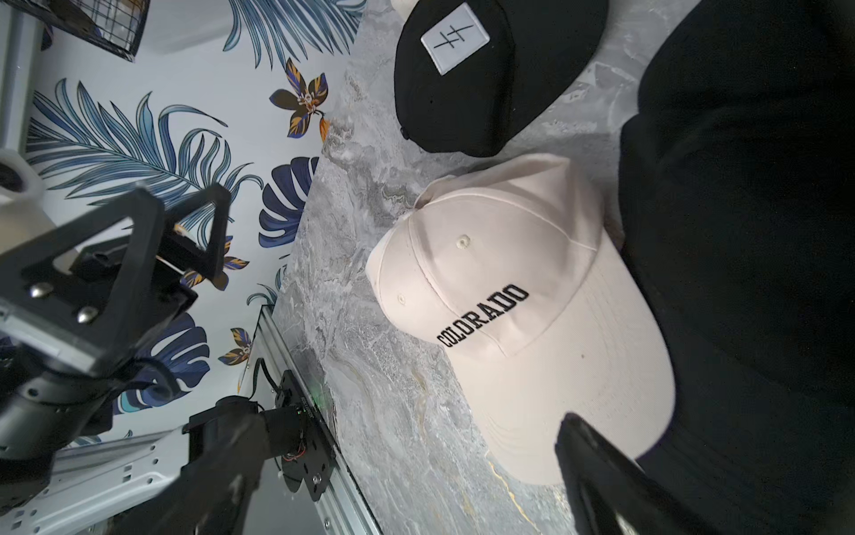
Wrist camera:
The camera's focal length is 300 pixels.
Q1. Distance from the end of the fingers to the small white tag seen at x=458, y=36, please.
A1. 29.9 centimeters away.

